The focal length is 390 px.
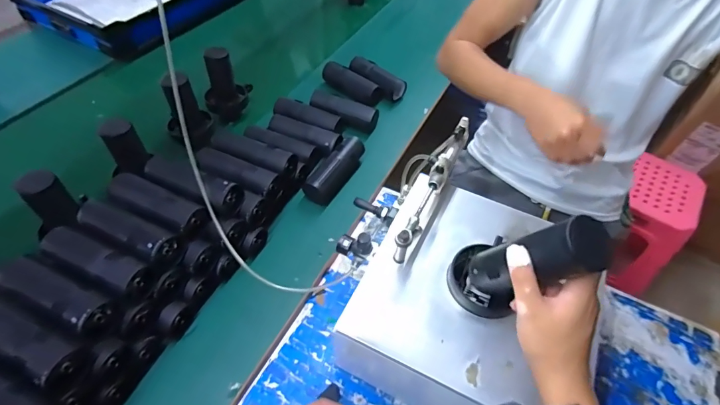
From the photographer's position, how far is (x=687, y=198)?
3.957 ft

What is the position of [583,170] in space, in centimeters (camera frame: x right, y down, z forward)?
(43.7, -6.2, 76.4)

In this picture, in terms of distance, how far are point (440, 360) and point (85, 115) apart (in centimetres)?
103.1

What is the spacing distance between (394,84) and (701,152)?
1039 mm

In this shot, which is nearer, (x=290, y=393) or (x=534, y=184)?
(x=290, y=393)

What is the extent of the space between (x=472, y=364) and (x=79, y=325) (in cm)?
47.8

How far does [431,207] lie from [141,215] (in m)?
0.444

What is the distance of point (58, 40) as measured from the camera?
1.111m

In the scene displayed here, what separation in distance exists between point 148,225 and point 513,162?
0.685 m

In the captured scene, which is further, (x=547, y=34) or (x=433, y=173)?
(x=547, y=34)

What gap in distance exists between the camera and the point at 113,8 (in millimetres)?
1306

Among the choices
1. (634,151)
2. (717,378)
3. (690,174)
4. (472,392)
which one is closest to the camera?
(472,392)

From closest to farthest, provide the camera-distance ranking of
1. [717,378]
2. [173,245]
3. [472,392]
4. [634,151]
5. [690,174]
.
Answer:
[472,392] → [173,245] → [717,378] → [634,151] → [690,174]

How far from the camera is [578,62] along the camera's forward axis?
672mm

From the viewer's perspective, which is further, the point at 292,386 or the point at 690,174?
the point at 690,174

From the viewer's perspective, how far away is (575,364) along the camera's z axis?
1.207ft

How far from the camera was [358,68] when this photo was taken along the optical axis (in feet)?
3.362

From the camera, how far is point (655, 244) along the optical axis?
3.959ft

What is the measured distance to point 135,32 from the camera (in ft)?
3.741

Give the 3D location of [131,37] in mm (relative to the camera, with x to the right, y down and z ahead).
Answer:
(-668, -481, 1129)

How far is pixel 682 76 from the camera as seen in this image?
0.648 meters

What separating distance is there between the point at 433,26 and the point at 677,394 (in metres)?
1.193

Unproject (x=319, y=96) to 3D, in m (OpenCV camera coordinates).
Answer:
(-0.098, -0.256, 0.942)
